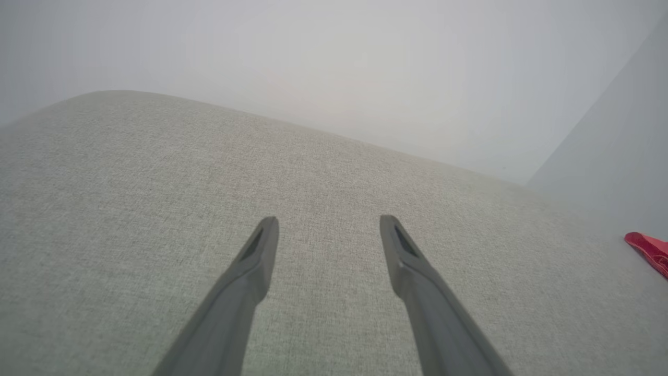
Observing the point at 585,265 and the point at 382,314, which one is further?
the point at 585,265

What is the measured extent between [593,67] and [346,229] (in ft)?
2.434

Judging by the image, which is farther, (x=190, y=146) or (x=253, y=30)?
(x=253, y=30)

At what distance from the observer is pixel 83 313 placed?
13.2cm

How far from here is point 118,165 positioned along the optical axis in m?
0.224

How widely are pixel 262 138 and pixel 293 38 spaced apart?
298 mm

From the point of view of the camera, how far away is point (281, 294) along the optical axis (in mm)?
165

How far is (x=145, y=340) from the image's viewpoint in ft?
0.429

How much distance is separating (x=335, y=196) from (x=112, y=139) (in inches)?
9.25

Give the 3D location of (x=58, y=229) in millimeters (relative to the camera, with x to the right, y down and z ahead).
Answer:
(-185, 33, 164)

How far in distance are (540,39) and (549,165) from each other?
0.354 m

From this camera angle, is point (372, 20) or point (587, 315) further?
point (372, 20)

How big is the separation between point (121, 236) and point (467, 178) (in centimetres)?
35.4

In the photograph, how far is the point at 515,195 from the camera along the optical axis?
1.072 feet

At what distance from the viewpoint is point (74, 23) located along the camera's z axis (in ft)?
1.536

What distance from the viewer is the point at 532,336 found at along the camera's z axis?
0.582 feet

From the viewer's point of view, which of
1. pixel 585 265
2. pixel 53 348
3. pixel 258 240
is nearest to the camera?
pixel 258 240

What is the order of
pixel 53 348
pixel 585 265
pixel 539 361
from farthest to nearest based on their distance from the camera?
pixel 585 265 → pixel 539 361 → pixel 53 348

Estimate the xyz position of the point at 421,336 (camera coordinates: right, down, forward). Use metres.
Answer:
(0.022, 0.039, 0.063)

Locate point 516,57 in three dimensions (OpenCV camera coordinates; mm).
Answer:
(399, -268, 540)

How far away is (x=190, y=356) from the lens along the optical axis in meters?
0.051

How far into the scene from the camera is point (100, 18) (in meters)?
0.468

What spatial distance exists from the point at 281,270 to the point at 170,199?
0.110m
